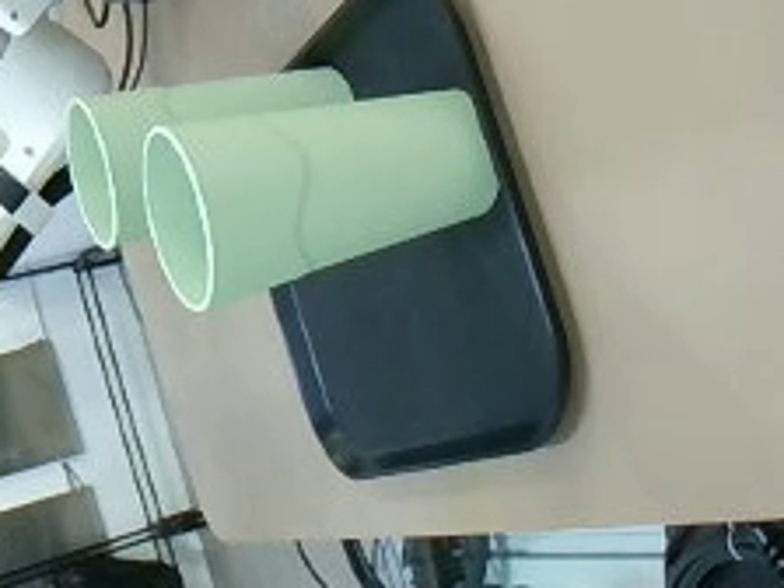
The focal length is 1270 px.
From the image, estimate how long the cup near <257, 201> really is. 7 inches
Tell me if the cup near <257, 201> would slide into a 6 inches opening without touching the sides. Yes
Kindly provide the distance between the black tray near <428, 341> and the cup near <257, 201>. 8 inches
